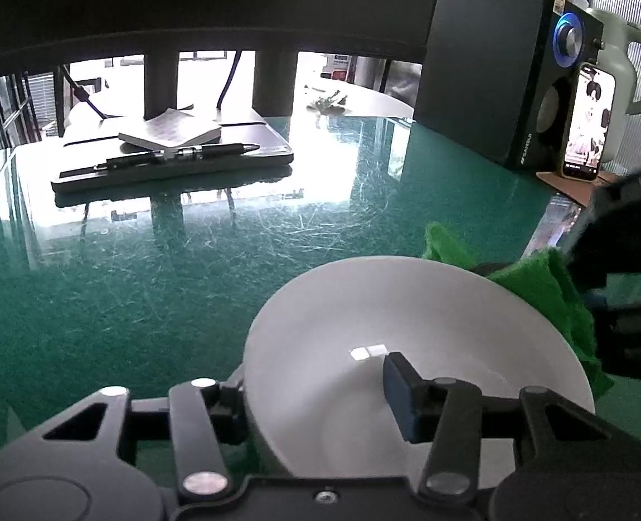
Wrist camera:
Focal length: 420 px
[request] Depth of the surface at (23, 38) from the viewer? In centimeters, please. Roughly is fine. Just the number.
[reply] 24
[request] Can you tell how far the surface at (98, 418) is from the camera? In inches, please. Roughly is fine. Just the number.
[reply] 3
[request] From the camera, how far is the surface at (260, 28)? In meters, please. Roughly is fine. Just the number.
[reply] 0.33
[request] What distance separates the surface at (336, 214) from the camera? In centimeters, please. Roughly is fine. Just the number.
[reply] 30
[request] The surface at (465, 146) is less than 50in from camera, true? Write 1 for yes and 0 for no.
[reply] 1
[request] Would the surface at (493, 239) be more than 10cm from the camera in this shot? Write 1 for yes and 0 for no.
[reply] 1
